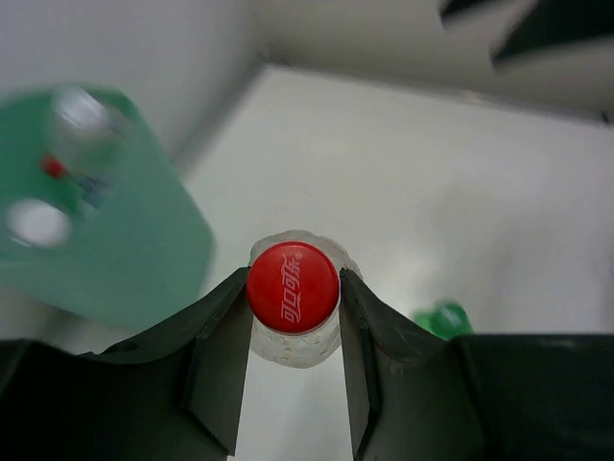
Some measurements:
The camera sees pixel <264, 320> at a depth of 12.0 cm.
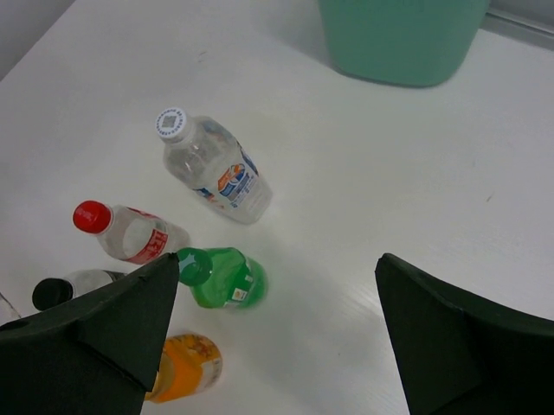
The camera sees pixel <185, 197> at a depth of 47.8 cm.
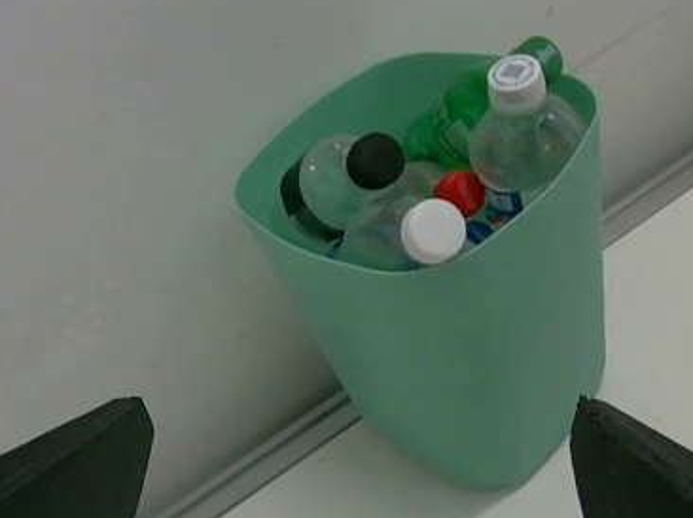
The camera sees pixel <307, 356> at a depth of 69.7 cm.
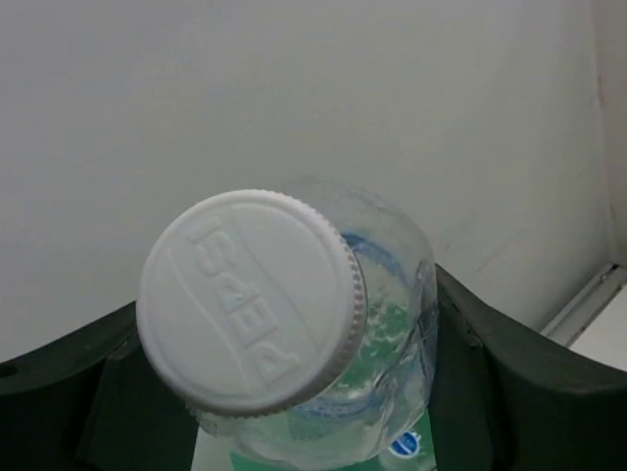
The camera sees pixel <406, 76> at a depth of 53.3 cm.
